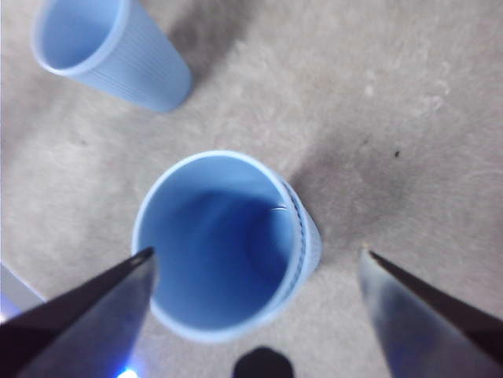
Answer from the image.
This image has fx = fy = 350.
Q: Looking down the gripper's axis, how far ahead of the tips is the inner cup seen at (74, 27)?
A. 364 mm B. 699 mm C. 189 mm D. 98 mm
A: C.
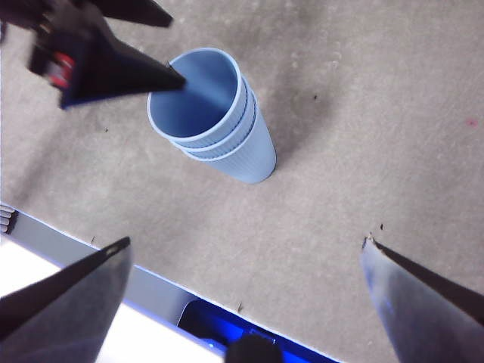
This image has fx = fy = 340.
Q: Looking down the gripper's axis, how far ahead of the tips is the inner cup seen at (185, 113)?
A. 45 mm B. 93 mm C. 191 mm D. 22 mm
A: C.
